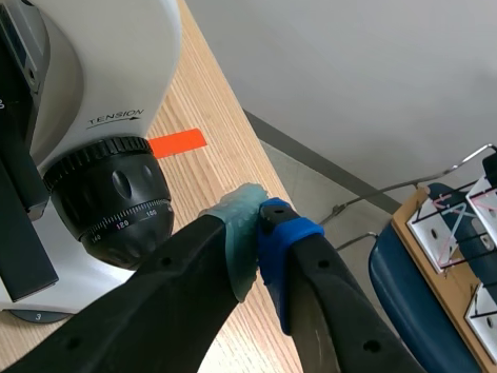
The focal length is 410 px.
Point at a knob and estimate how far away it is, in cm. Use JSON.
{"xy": [110, 201], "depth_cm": 19.1}
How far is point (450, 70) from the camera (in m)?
1.108
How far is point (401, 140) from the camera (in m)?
1.368
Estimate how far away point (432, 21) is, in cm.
99.2
